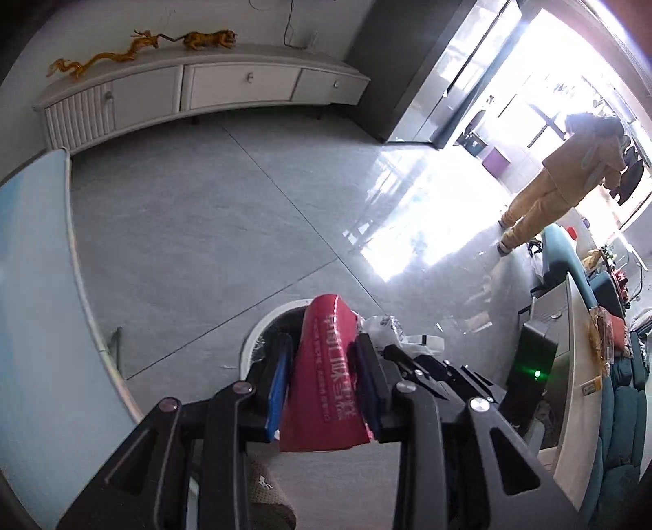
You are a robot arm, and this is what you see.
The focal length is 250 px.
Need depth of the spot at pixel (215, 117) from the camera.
The spot at pixel (215, 117) sits about 1049 mm away.
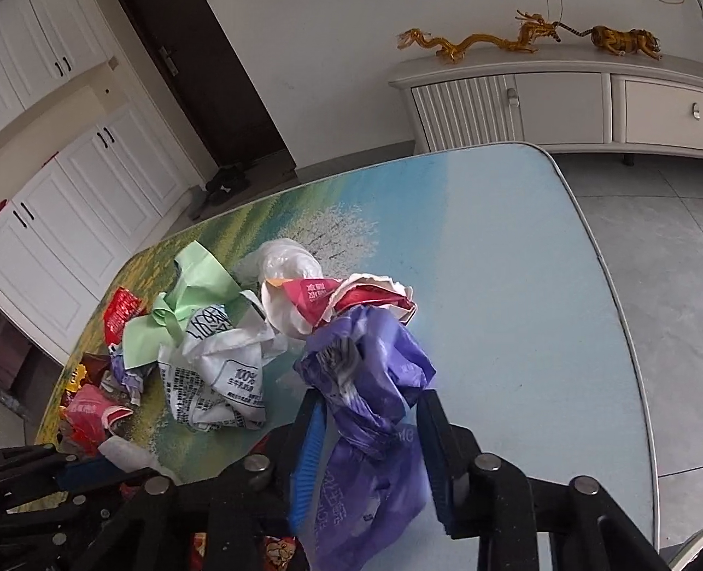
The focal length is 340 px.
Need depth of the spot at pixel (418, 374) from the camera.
The spot at pixel (418, 374) sits about 111 mm away.
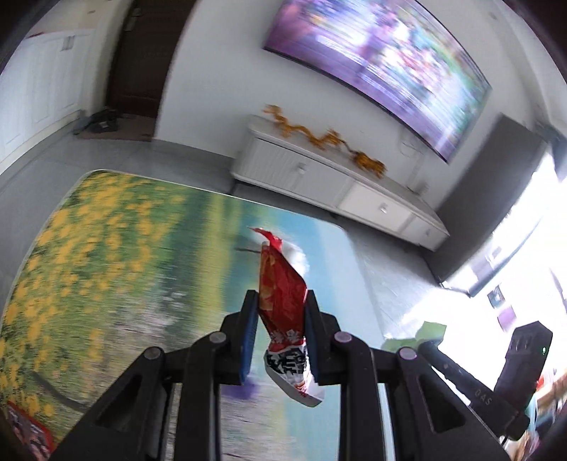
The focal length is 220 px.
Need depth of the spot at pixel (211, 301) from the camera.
The spot at pixel (211, 301) sits about 251 mm away.
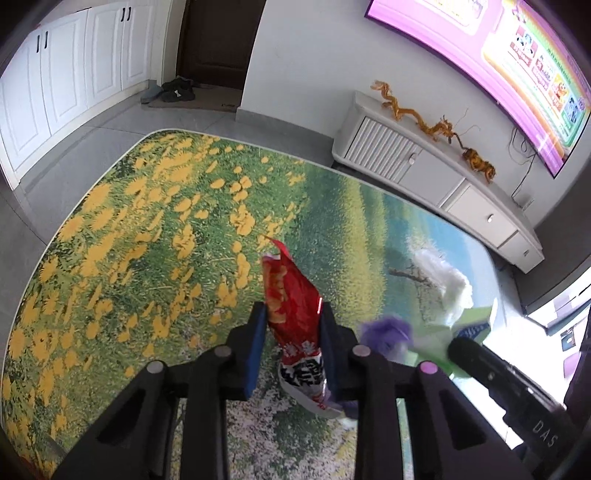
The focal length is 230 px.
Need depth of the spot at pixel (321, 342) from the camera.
The spot at pixel (321, 342) sits about 100 mm away.
